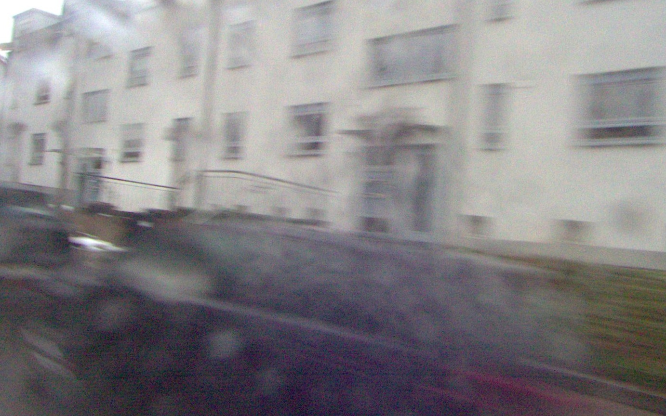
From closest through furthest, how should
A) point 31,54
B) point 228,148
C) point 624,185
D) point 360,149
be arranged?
point 624,185 → point 360,149 → point 228,148 → point 31,54

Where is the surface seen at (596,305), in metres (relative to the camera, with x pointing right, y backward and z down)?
(2.81, -5.03, 1.01)

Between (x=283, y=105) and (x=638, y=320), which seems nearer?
(x=638, y=320)

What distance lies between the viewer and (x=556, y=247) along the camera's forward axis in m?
9.36

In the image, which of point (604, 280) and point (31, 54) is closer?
point (604, 280)

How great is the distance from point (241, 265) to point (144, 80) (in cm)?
1720

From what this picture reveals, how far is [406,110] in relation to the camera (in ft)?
20.7

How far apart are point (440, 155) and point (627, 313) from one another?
6575 millimetres

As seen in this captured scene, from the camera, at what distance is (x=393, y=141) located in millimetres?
6239

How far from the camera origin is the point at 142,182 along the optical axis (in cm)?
1737

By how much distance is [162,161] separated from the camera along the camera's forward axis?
55.1 feet

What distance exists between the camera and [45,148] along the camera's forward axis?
21665mm

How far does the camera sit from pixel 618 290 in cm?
513

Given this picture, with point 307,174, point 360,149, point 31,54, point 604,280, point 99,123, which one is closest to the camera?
point 604,280

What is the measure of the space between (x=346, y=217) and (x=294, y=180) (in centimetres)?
200

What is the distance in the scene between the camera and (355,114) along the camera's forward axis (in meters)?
12.3

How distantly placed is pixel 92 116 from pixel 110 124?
1736 mm

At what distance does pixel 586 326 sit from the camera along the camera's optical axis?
15.7 ft

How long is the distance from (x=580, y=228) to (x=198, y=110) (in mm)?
11932

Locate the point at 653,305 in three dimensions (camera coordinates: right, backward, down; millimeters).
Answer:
(3292, -4838, 966)

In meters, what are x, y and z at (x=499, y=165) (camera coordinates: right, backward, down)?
(3.54, -10.11, -0.87)

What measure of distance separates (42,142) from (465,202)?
20.4 m

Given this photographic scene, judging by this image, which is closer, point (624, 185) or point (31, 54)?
point (624, 185)
